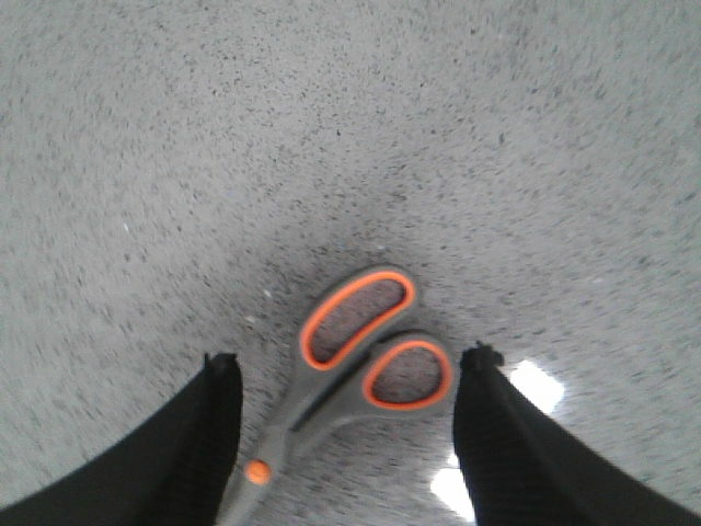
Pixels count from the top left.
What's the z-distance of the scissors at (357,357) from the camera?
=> 27.1cm
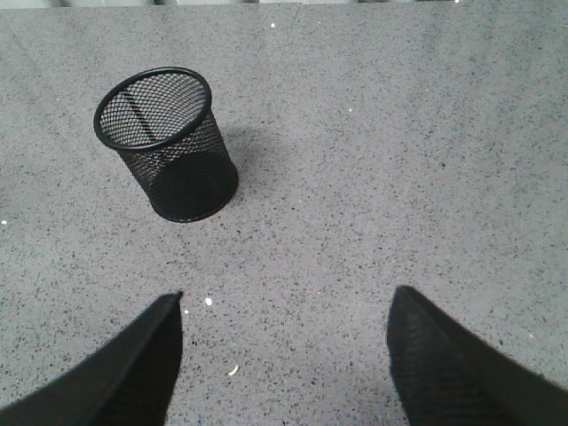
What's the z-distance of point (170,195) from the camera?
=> 34.8cm
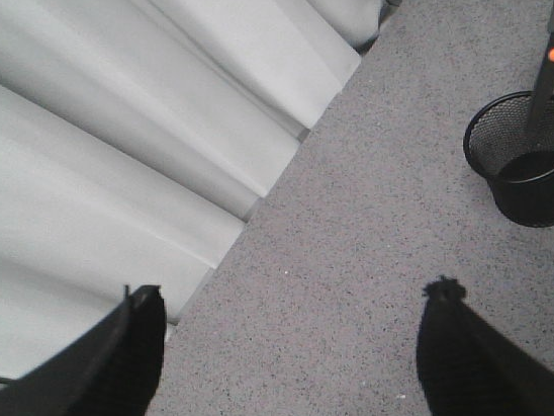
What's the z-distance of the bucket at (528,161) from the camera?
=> 48.5cm
